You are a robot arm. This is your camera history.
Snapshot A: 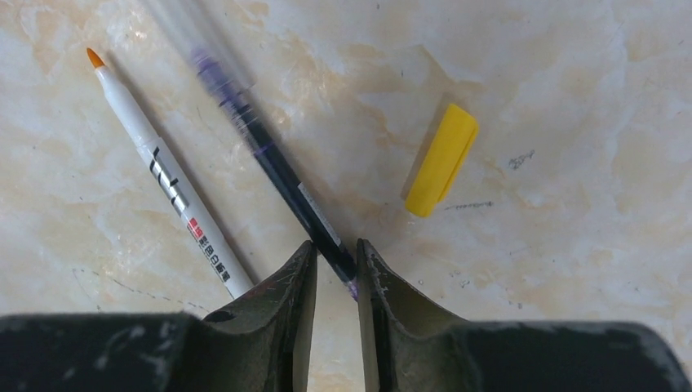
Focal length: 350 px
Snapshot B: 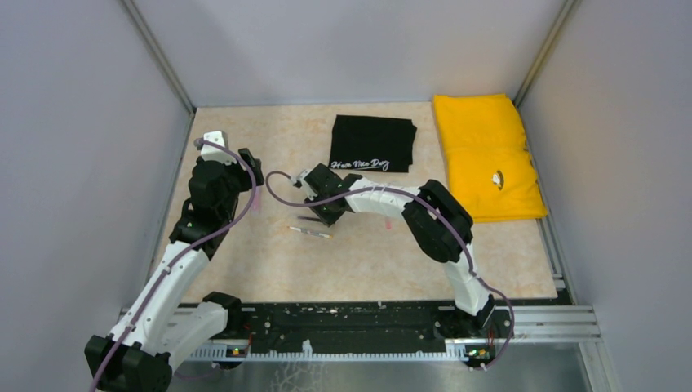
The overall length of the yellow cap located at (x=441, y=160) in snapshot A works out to 41 millimeters.
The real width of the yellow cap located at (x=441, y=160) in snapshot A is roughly 14 millimeters.
